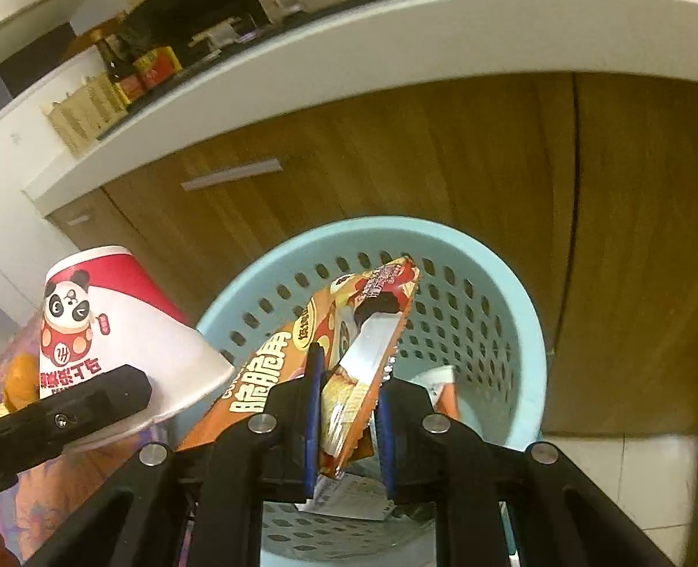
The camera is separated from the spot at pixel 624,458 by 50.2 cm.
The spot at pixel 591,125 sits 17.0 cm from the camera.
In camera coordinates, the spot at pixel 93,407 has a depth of 9.4 cm.
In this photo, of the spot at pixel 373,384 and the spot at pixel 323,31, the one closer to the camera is the spot at pixel 373,384.
